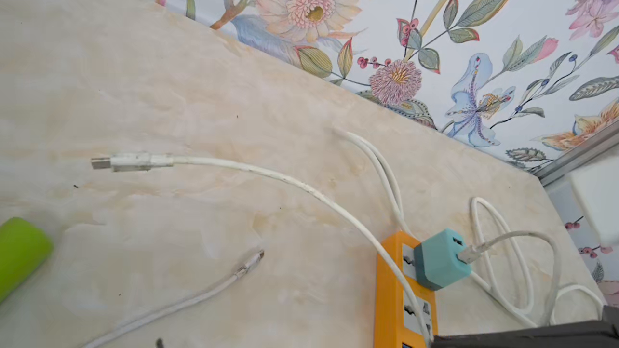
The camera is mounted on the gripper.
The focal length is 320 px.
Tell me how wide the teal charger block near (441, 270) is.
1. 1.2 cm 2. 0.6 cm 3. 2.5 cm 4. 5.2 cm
4. 5.2 cm
